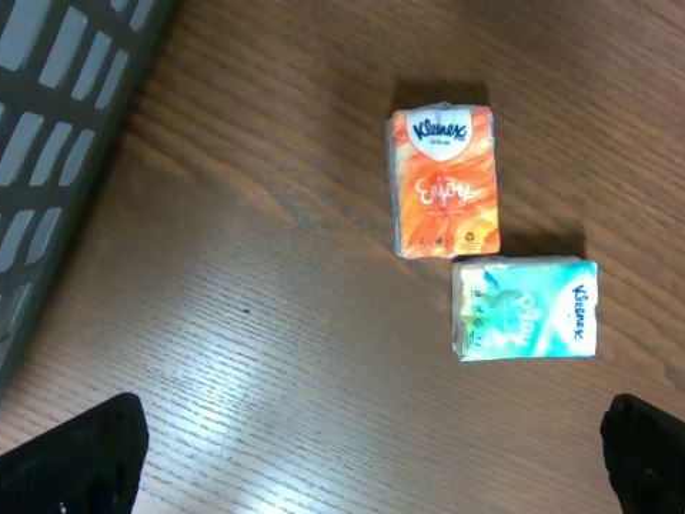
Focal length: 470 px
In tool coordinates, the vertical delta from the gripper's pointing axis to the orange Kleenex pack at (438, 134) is 26 millimeters up.
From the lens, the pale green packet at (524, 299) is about 237 millimeters away.
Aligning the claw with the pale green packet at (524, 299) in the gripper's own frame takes 79 millimeters right and 51 millimeters down.
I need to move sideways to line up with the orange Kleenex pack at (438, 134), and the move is 34 millimeters right.
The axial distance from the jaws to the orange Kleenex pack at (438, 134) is 162 millimeters.
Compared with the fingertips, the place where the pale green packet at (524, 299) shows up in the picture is higher.
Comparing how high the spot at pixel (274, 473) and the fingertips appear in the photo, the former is lower.
